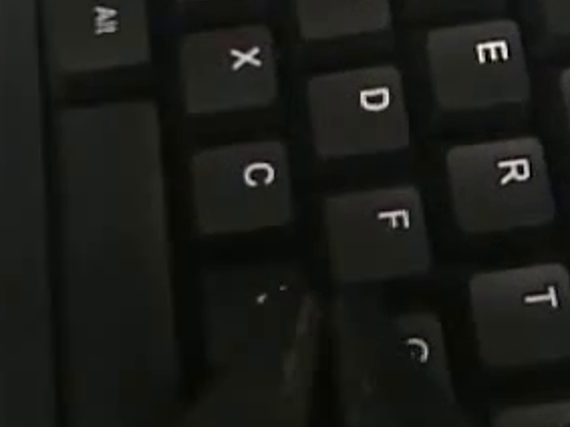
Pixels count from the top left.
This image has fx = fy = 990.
(1) Guess how far the surface at (146,190) is from the lens. I need it in inches. Number only.
Solution: 6.0
(2) What's the distance to the surface at (512,11) from the camera position (inches)? Number only.
Solution: 6.1
(3) How far is the surface at (480,280) from where the picture was taken (inches)? Number only.
Solution: 5.7
